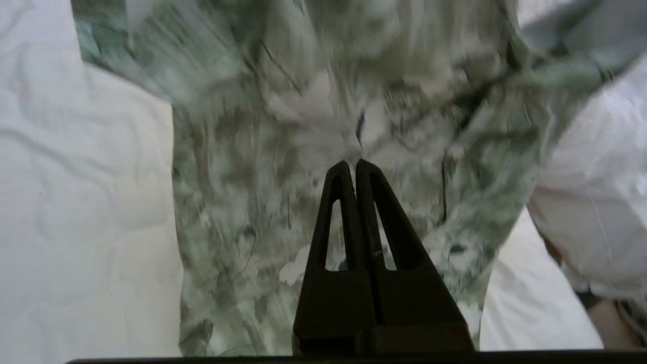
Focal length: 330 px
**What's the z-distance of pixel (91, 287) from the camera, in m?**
0.333m.

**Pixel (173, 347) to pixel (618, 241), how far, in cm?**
110.4cm.

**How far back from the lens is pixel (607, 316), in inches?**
56.1in.

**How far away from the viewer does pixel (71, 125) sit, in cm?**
39.8cm.

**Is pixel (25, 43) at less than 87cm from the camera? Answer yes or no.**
Yes.

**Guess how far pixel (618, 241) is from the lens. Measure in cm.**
88.1cm.

